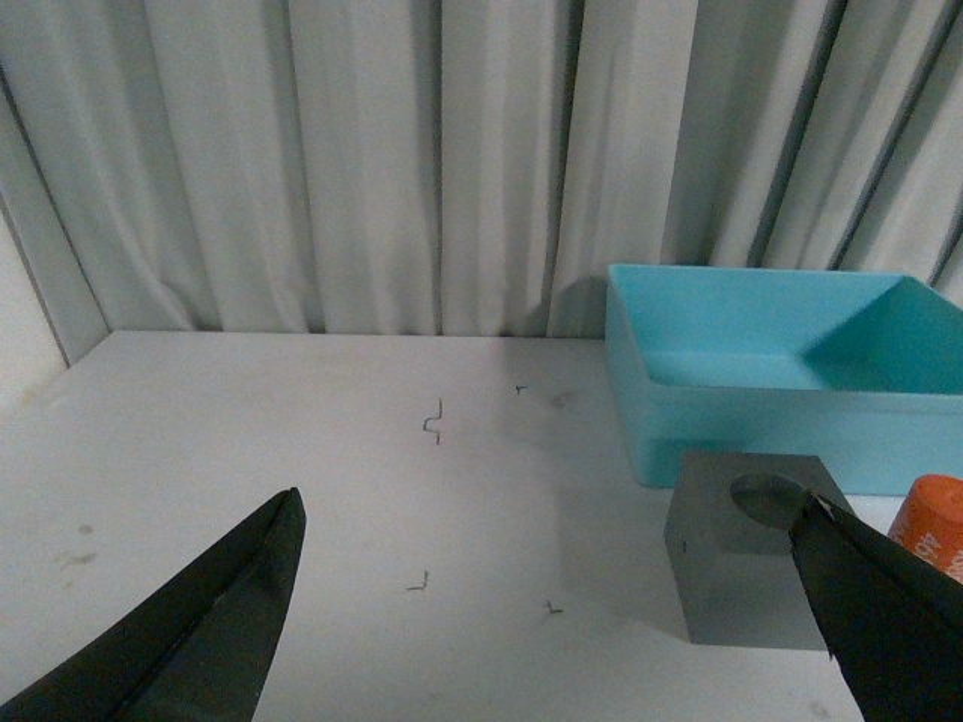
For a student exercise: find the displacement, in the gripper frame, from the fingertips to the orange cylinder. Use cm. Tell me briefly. The fingertips need to go 26 cm right, 19 cm down and 18 cm forward.
